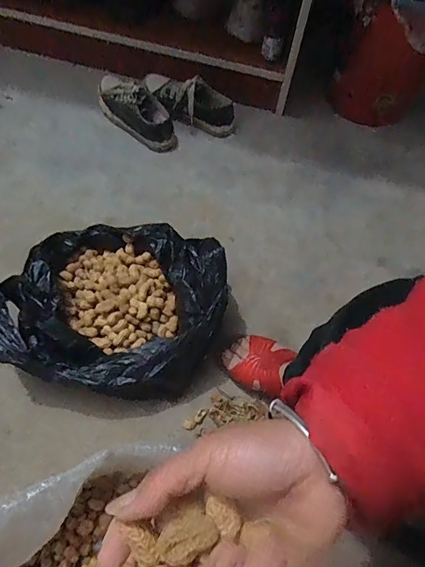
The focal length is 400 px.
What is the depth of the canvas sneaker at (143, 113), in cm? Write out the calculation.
Edges: (98, 86), (178, 142)
Physical size parallel to the image plane ≈ 20.6 cm
Apparent size = sqrt((178 - 98)^2 + (142 - 86)^2) = 98 px
Distance = focal length * physical size / apparent size = 400 * 20.6 / 98 = 84.1 cm
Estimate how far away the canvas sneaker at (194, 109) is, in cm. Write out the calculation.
Edges: (143, 81), (234, 118)
Physical size parallel to the image plane ≈ 20.9 cm
Apparent size = sqrt((234 - 143)^2 + (118 - 81)^2) = 98 px
Distance = focal length * physical size / apparent size = 400 * 20.9 / 98 = 85.3 cm
